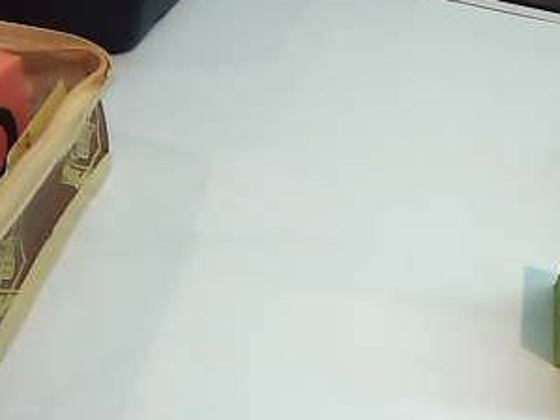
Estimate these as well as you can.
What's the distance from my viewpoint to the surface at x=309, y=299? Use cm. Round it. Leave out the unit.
32
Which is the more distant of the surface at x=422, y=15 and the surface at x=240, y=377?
surface at x=422, y=15
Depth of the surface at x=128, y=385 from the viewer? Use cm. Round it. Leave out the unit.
28
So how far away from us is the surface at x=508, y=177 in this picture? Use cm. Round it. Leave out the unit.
41
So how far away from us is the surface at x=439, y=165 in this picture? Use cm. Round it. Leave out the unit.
41
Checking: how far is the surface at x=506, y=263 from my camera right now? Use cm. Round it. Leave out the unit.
35
